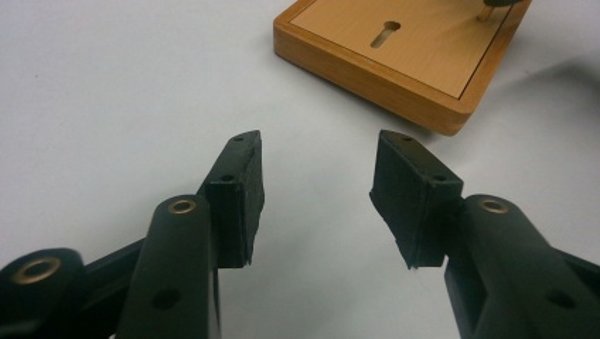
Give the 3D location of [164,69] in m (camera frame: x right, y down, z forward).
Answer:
(-0.077, -0.057, 0.173)

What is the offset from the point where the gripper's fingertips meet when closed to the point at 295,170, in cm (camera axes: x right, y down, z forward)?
(-0.7, 0.5, 4.6)

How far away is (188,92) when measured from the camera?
0.551ft

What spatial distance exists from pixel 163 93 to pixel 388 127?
127mm

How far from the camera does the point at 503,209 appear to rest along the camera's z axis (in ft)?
0.237

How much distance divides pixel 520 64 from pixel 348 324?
0.241m

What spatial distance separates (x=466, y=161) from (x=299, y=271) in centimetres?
11.7

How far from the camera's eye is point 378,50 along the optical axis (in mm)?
176

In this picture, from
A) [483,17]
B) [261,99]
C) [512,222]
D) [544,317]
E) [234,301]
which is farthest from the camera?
[483,17]

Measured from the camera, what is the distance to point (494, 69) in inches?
6.73

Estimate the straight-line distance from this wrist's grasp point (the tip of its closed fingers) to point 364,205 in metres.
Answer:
0.054

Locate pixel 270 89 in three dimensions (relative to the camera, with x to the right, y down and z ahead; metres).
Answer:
(-0.017, -0.047, 0.179)

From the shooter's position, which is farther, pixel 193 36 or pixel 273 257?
pixel 193 36

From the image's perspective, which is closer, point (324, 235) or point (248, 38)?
point (324, 235)

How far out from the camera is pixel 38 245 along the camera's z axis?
0.382 feet

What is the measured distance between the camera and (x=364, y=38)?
0.181 metres

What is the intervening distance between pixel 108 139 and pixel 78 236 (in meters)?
0.048

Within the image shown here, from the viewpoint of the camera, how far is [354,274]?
13.1 cm

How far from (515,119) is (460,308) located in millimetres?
186

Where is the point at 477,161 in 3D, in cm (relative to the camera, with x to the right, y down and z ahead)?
(10.3, -0.5, 17.7)

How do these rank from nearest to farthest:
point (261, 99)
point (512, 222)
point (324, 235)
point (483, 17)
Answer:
point (512, 222) → point (324, 235) → point (261, 99) → point (483, 17)

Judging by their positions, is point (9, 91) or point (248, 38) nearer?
point (9, 91)

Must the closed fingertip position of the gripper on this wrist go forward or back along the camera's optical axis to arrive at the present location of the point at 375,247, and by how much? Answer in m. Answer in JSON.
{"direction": "forward", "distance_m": 0.031}

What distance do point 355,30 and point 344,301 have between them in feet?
0.499

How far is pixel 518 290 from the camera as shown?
0.160ft

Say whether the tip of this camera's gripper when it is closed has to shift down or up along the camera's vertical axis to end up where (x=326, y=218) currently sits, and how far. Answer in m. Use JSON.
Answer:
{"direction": "down", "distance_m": 0.027}

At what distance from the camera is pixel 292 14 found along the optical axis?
18.7 centimetres
